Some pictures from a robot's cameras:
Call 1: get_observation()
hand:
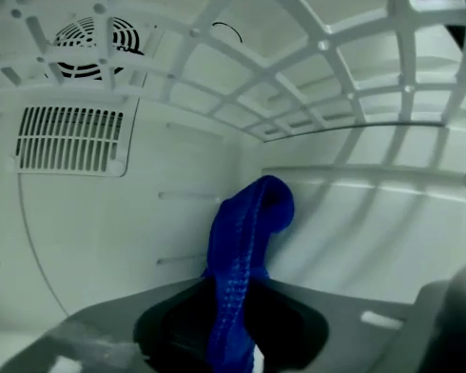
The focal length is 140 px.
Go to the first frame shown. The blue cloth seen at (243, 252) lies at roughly 8.8cm from the camera.
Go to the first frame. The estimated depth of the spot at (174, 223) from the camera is 11.6cm.
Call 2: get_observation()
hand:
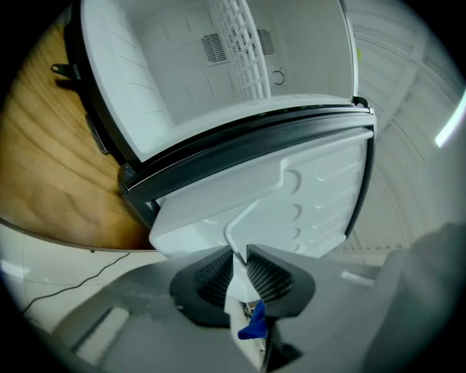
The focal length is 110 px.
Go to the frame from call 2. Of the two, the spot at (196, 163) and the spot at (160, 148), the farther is the spot at (160, 148).
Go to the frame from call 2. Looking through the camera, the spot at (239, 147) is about 10.7cm away.
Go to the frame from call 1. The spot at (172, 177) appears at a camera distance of 11.6cm.
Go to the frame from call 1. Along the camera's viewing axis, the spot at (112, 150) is 8.7cm out.
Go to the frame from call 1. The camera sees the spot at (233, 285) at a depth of 8.1cm.
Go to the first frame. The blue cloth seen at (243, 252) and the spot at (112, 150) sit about 12.0cm from each other.
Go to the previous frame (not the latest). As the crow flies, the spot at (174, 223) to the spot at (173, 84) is 11.8cm.
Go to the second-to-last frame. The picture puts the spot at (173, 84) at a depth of 10.2cm.
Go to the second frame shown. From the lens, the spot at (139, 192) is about 10.7cm away.
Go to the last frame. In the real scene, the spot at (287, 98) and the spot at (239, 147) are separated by 14.9cm, point to point.
